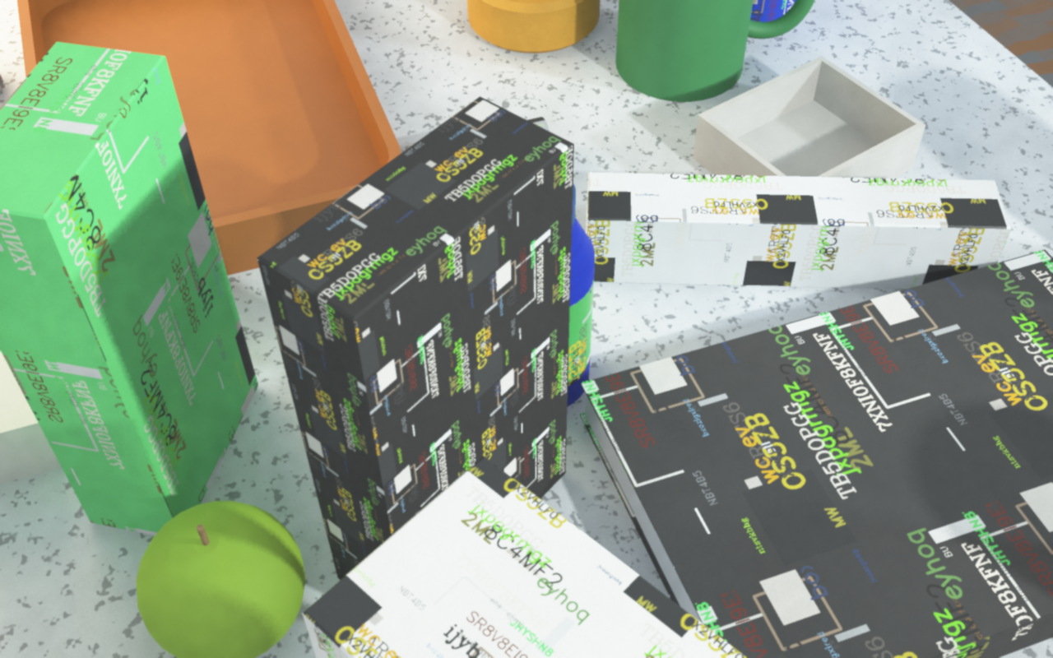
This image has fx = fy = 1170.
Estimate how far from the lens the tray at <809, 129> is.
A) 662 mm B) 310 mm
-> A
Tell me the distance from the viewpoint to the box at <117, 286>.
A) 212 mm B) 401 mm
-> B
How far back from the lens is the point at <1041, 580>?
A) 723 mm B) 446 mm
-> B
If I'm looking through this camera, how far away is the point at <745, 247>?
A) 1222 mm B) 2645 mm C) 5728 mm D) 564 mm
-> D
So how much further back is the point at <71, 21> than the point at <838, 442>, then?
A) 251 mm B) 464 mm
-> A
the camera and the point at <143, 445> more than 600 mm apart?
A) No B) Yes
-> A
